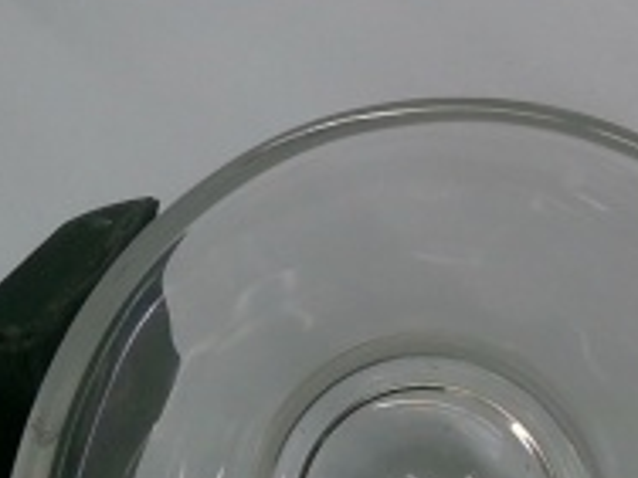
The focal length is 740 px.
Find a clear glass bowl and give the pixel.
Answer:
[449,435]

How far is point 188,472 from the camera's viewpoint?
108mm

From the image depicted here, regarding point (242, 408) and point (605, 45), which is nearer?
point (242, 408)

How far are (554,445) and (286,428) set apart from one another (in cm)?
4.6

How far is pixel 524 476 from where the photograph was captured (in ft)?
0.405

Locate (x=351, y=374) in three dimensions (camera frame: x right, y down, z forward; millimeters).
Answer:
(6, 23, 127)

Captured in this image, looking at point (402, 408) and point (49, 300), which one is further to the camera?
point (402, 408)

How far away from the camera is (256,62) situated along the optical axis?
20.5 cm

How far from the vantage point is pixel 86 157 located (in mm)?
194

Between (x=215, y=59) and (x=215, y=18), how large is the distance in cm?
1.5

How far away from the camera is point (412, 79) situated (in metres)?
0.199

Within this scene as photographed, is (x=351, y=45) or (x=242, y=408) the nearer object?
(x=242, y=408)

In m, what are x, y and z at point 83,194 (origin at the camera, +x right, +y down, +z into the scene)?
(-0.059, -0.011, 0.190)

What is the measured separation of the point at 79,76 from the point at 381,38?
8.5 centimetres

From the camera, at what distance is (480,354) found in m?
0.130

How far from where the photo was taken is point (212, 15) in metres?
0.214

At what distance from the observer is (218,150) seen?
0.193 metres
